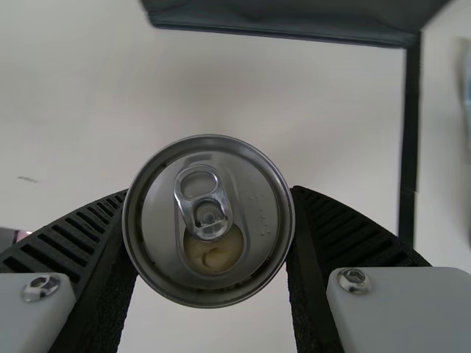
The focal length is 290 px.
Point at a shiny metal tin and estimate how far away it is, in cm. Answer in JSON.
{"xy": [249, 190], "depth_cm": 9.5}
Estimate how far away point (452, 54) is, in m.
0.313
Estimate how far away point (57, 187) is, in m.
0.311
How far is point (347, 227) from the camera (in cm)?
8.8
